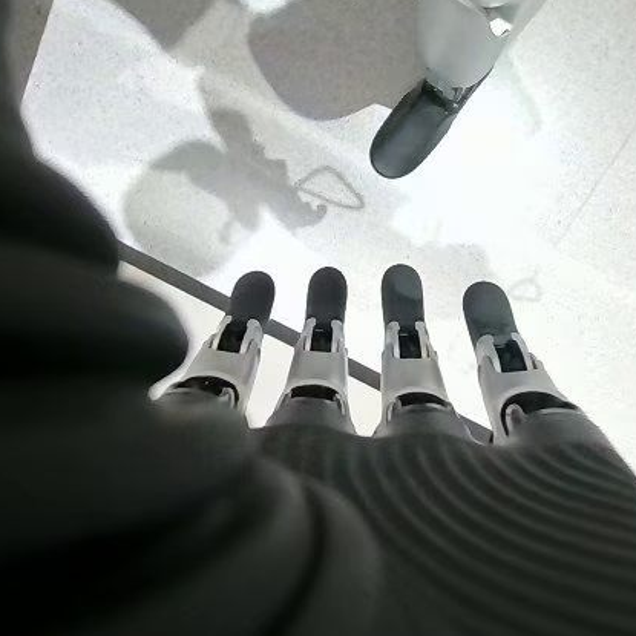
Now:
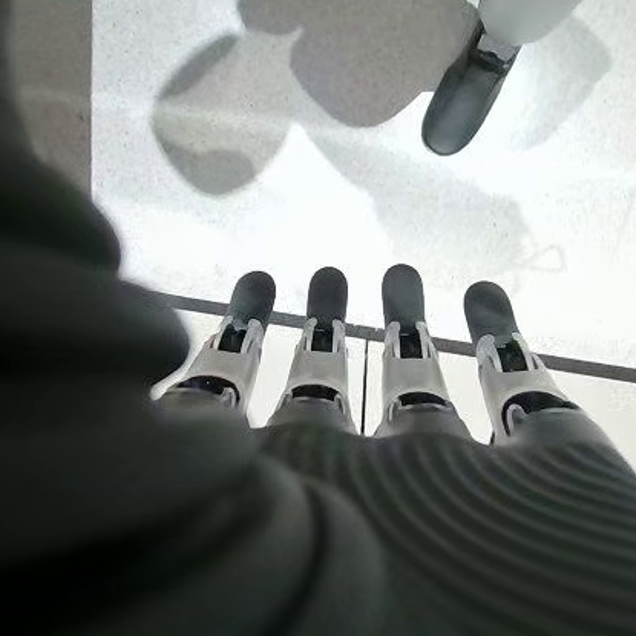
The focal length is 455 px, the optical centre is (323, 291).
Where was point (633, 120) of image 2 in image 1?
[559, 204]
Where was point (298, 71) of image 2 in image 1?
[267, 44]
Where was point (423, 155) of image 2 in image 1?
[367, 169]
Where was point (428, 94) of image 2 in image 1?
[383, 109]
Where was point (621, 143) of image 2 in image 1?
[542, 221]
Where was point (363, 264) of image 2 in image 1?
[276, 254]
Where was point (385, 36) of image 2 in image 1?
[360, 42]
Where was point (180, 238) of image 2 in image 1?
[102, 167]
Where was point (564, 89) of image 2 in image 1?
[507, 154]
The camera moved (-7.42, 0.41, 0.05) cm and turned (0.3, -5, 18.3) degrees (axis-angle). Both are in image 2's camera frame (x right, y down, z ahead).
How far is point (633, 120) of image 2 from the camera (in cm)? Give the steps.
In image 1: (559, 204)
Lens distortion: small
Corrected for the turn = (559, 204) rotated by (-0.3, 5, -18.3) degrees = (569, 123)
Parallax in x = 569 - 633 = -64 px
Pixels from centre = 569 - 323 = 246 px
Depth = (focal length × move right - pixels from centre × move ahead) / parallax = (455 × (-7.42) - 246 × 0.05) / (-64) = (-3376.1 - 12.3) / (-64) = -3388.4 / (-64) = 52.9 cm
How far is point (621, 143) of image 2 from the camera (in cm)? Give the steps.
In image 1: (542, 221)
Lens distortion: small
Corrected for the turn = (542, 221) rotated by (-0.3, 5, -18.3) degrees = (557, 146)
Parallax in x = 557 - 621 = -64 px
Pixels from centre = 557 - 323 = 234 px
Depth = (focal length × move right - pixels from centre × move ahead) / parallax = (455 × (-7.42) - 234 × 0.05) / (-64) = (-3376.1 - 11.7) / (-64) = -3387.8 / (-64) = 52.9 cm
